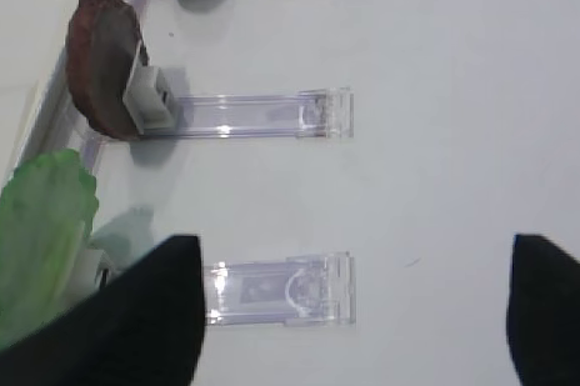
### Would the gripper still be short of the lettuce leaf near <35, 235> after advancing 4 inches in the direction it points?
Yes.

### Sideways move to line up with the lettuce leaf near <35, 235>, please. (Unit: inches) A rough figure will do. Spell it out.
Left by six inches.

